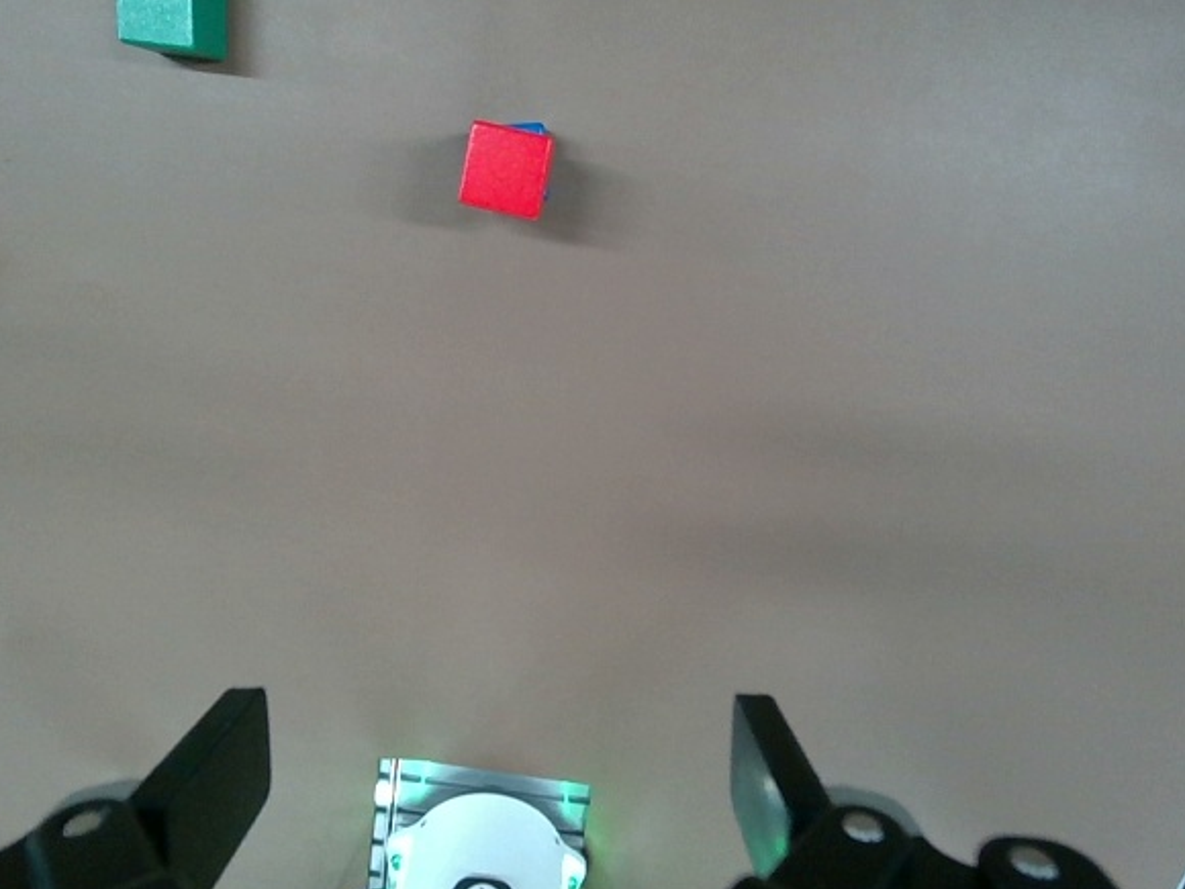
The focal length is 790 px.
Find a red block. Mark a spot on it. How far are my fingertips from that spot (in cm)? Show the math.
Where the fingertips would meet: at (508, 714), depth: about 16.4 cm
Red block: at (507, 162), depth: about 48.3 cm
Ahead = object depth - fingertip depth = 48.3 - 16.4 = 31.9 cm
Right of the fingertips: about -2.2 cm
Down from the fingertips: about -22.1 cm
Total distance = sqrt(ahead^2 + right^2 + down^2) = sqrt(31.9^2 + (-2.2)^2 + (-22.1)^2) = 38.9 cm
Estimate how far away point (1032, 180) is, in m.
0.564
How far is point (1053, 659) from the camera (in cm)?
67.5
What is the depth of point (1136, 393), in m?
0.607
